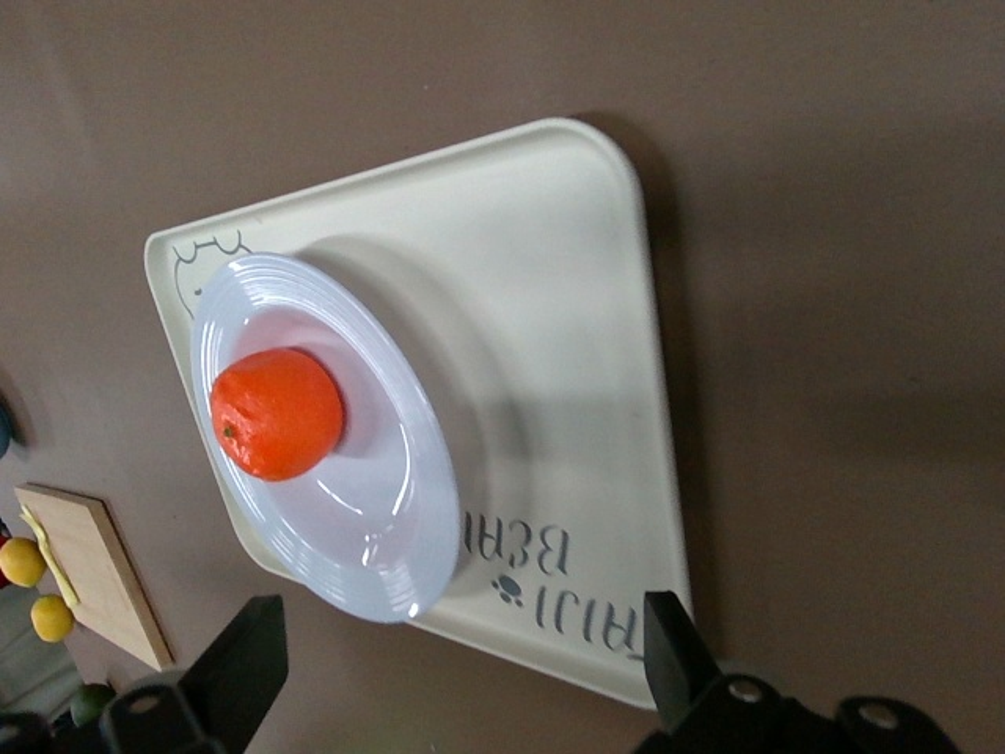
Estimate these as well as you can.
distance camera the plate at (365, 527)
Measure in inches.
Its depth is about 15.2 in.

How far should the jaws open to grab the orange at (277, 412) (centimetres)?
Just about 6.8 cm.

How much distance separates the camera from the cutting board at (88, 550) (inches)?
Its depth is about 30.7 in.

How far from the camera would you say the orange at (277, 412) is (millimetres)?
The depth is 322 mm.

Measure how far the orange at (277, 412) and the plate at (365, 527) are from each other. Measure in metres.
About 0.104 m.

